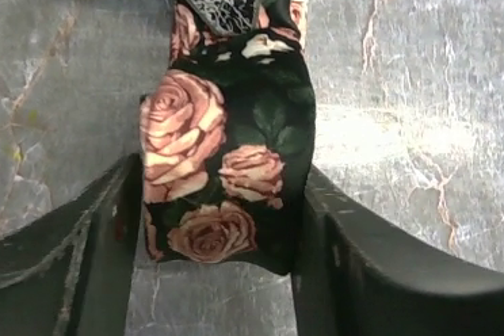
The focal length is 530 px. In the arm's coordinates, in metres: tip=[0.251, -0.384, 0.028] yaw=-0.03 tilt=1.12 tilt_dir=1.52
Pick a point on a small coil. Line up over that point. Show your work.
Small coil: at (224, 167)
Spot straight below the gripper: (211, 167)
Gap right in the image ~ 0.002 m
Gap up in the image ~ -0.003 m
Image right, in the arm's axes = (cos(yaw), sin(yaw)) = (cos(-0.03), sin(-0.03)) = (1.000, -0.030)
Image up, in the arm's axes = (-sin(yaw), cos(yaw)) = (0.030, 1.000)
Move = gap right * image right + gap up * image up = 0.002 * (1.000, -0.030) + (-0.003) * (0.030, 1.000) = (0.002, -0.003) m
Goal = tip + move = (0.251, -0.384) + (0.002, -0.003) = (0.253, -0.387) m
Distance to move = sqrt(0.002**2 + (-0.003)**2) = 0.004 m
Lined up before moving (within 0.02 m)? 0.004 < 0.02, so yes
